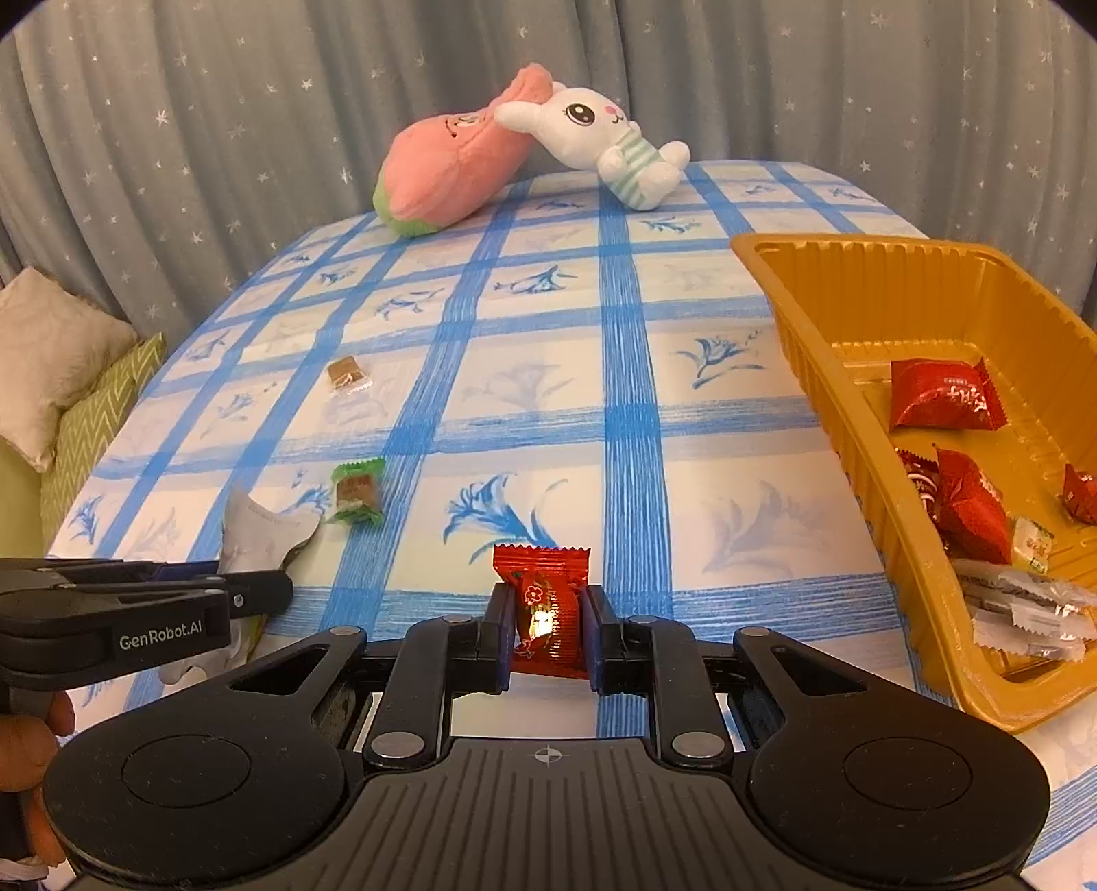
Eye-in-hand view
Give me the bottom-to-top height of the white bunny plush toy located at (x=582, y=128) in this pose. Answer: 0.123 metres
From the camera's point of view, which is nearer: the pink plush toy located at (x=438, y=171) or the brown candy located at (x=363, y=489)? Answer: the brown candy
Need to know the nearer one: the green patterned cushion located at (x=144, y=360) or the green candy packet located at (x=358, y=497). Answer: the green candy packet
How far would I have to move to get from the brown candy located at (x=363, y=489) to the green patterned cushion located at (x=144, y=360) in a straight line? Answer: 0.872 metres
